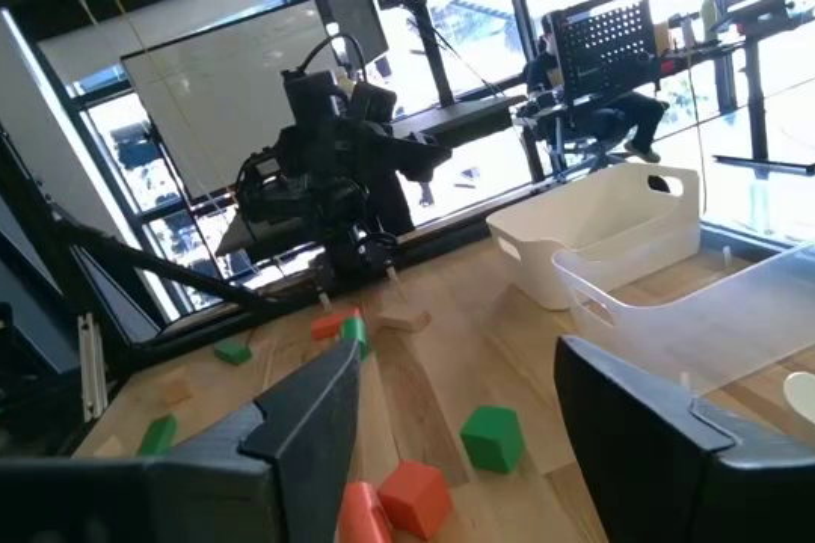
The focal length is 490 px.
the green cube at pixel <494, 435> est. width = 0.043m
